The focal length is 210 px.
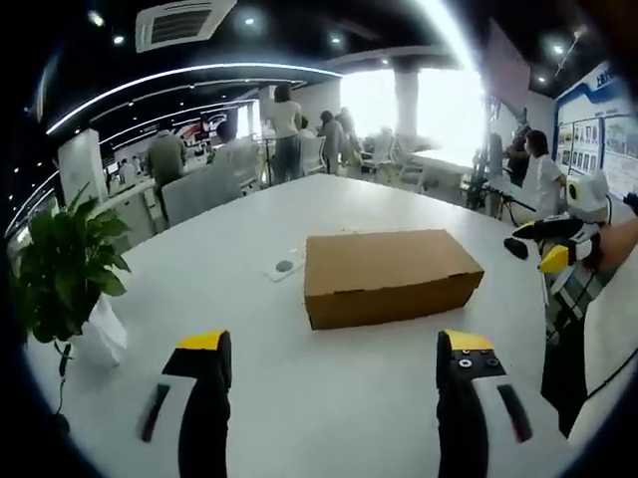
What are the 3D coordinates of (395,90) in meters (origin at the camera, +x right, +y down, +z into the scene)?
(1.415, -3.335, 3.547)

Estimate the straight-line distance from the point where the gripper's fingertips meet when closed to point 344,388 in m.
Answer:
0.19

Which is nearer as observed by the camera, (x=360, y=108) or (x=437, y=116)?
(x=437, y=116)

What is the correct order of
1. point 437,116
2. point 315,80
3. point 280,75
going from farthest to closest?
1. point 315,80
2. point 280,75
3. point 437,116

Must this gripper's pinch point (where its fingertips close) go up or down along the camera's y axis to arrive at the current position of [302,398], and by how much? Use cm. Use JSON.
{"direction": "down", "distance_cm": 16.3}

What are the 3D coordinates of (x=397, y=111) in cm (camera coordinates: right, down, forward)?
(144.8, -285.9, 375.2)

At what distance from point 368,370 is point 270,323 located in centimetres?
18.6

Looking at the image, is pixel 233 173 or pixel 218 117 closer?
pixel 233 173

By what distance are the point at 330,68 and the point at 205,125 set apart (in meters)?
3.35

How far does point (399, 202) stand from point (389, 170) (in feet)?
8.48

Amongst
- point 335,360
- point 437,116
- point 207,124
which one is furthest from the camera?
point 437,116

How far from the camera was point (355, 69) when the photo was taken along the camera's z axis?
3.72 m

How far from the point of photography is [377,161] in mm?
3327

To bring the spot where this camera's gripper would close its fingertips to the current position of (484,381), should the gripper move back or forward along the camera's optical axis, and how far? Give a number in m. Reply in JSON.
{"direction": "back", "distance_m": 0.074}

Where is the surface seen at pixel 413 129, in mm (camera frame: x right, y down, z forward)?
(1740, -2376, 3727)

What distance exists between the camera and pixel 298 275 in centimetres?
45.3

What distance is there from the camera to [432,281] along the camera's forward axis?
281 mm

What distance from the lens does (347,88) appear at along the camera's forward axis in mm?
4105

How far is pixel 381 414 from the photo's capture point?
0.665 ft

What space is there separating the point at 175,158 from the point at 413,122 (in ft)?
14.03

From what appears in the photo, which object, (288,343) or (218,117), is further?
(218,117)

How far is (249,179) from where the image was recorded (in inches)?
93.32

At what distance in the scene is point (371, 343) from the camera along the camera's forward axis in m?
0.30

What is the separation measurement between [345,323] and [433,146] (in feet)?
14.45

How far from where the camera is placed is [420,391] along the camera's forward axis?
8.75 inches

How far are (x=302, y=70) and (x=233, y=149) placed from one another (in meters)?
3.58

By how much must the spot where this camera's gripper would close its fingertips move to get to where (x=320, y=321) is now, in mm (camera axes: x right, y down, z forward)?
(-13, 70, 187)
